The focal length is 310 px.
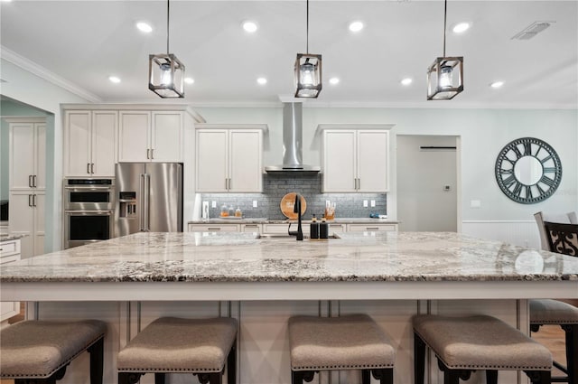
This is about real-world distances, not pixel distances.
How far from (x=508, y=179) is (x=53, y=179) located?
22.9 ft

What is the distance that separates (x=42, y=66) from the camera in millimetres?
3740

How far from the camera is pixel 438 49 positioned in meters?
3.34

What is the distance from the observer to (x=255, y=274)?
1242 millimetres

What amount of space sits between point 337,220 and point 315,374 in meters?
3.27

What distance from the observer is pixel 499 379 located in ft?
5.17

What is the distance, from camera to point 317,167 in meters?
4.75

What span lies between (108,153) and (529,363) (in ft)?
15.6

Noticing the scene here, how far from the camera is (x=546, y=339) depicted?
2732 millimetres

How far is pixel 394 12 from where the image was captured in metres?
2.67

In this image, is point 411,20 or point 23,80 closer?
point 411,20

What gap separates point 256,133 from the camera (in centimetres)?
472

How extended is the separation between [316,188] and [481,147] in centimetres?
293

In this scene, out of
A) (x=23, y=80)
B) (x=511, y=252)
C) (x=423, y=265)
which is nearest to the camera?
(x=423, y=265)

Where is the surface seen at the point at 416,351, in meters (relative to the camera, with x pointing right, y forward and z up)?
(0.63, 1.52, -0.78)

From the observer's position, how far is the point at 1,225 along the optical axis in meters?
4.50

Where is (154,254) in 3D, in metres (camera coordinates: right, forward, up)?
(-0.72, 1.66, -0.33)

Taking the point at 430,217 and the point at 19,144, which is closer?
the point at 19,144

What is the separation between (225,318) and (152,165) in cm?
331

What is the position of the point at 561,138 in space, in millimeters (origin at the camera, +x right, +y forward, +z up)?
(4722, 5371, 924)

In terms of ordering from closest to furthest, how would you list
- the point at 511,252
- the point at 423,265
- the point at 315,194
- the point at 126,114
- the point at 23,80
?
the point at 423,265 < the point at 511,252 < the point at 23,80 < the point at 126,114 < the point at 315,194

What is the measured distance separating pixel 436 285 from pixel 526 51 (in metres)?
3.52

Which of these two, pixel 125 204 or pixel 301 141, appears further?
pixel 301 141
